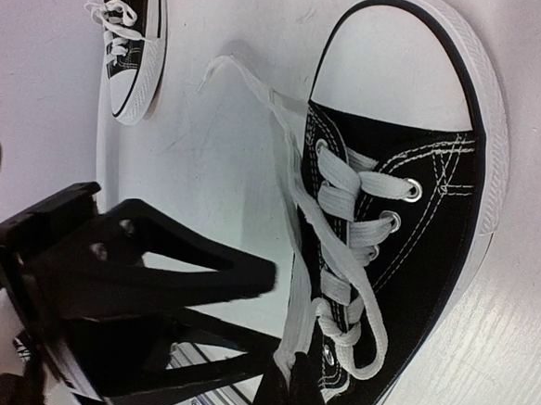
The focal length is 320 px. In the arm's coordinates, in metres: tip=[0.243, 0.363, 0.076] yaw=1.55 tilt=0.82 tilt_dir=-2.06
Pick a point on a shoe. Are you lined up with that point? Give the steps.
Shoe: at (133, 11)
Spot straight below the gripper: (339, 335)
Offset right in the image: about -0.266 m
Offset up in the image: about 0.234 m
Image right, in the arm's axes = (cos(yaw), sin(yaw)) = (cos(1.55), sin(1.55)) = (0.021, 1.000)
Image up, in the arm's axes = (-sin(yaw), cos(yaw)) = (-1.000, 0.021)
Move = offset right * image right + offset up * image up = -0.266 * (0.021, 1.000) + 0.234 * (-1.000, 0.021) = (-0.240, -0.261) m
Goal = tip + move = (0.243, 0.363) + (-0.240, -0.261) = (0.003, 0.102) m
Distance to move = sqrt((-0.240)^2 + (-0.261)^2) = 0.355 m
Lined up (within 0.02 m)? 0.355 >= 0.02, so no
